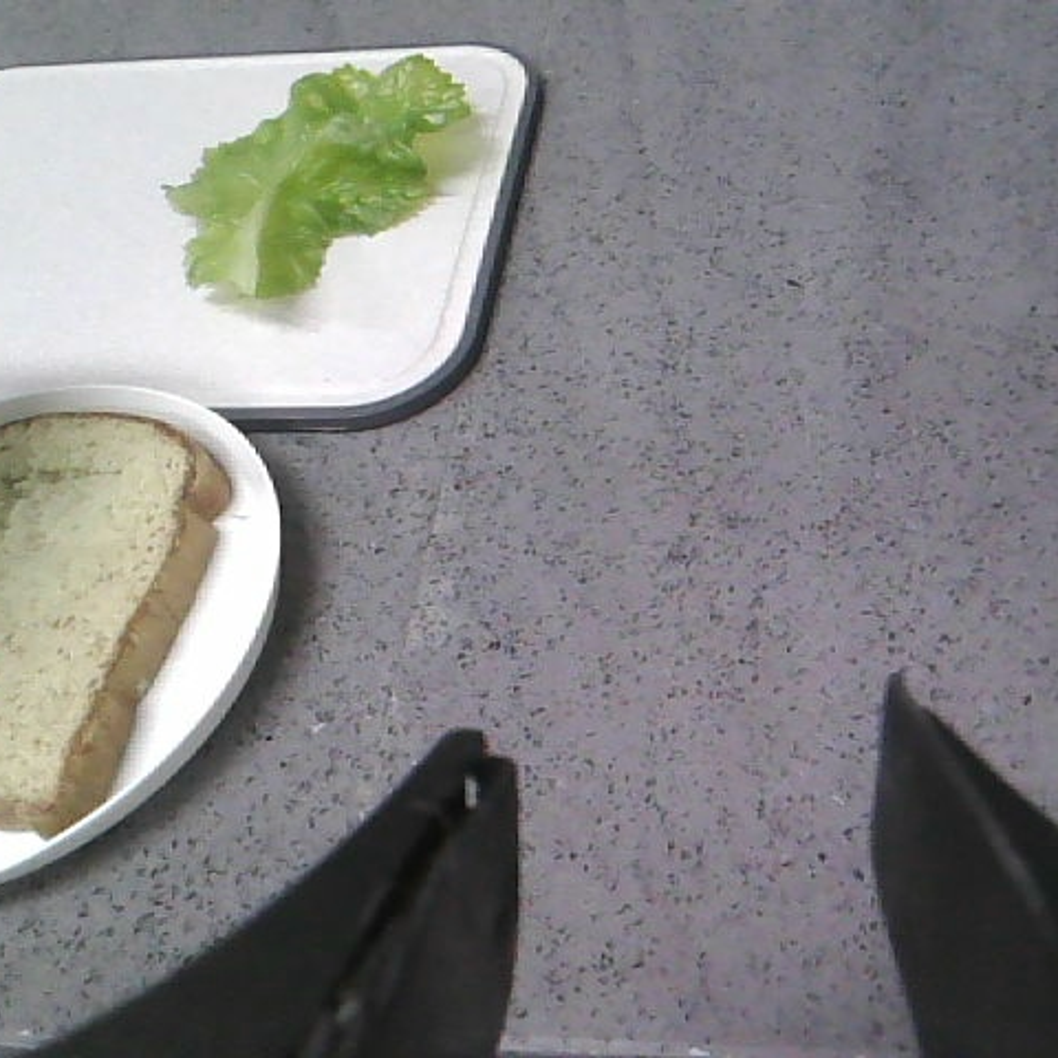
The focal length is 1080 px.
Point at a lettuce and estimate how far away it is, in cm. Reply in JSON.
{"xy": [329, 170], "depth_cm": 45.7}
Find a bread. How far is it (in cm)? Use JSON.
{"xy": [93, 505], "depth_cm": 35.1}
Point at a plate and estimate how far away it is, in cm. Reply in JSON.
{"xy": [221, 638], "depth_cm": 33.3}
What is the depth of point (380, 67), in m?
0.538
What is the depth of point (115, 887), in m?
0.300
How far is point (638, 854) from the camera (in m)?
0.292
